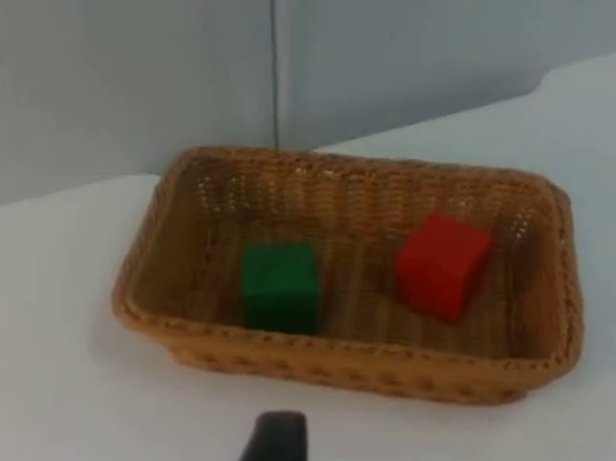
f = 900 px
Of the basket near (224, 199) and the red cube near (441, 259), the more compact one in real life is the red cube.
With the green cube near (280, 273) as the reference, the red cube near (441, 259) lies to the right in the picture.
For the basket near (224, 199) to get to the red cube near (441, 259), it must be dragged across the image to the right.
Vertical direction of the basket near (224, 199) from the green cube near (280, 273) in the frame: up
